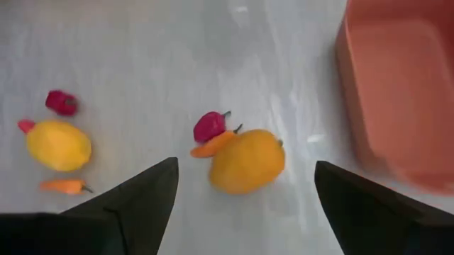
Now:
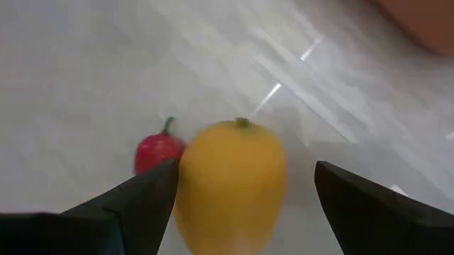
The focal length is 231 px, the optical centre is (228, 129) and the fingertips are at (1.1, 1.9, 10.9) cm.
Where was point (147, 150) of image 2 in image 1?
[211, 118]
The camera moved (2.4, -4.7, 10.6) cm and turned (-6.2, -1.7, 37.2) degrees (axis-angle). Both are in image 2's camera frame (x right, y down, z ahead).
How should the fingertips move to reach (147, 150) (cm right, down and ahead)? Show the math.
Same point in image 1: (211, 118)
Lens distortion: small
Corrected for the turn = (211, 118) rotated by (6.2, 1.7, -37.2) degrees = (206, 105)
Shift in x = 206 - 147 = 59 px
Pixels from centre = 206 - 228 = -22 px
Depth = (focal length * move right - pixels from centre * move ahead) / shift = (231 * 2.4 - (-22) * 10.6) / 59 = (554.4 - (-233.2)) / 59 = 787.6 / 59 = 13.3 cm
Right of the camera = (x - centre x) * depth / focal length = (147 - 228) * 13.3 / 231 = -4.7 cm
Down from the camera = (y - centre y) * depth / focal length = (150 - 129) * 13.3 / 231 = 1.2 cm
Offset = (right, down, depth) - fingertips = (-4.7, 1.2, 13.3) - (1.1, 1.9, 10.9) = (-5.8, -0.7, 2.4) cm
Between the fingers? no
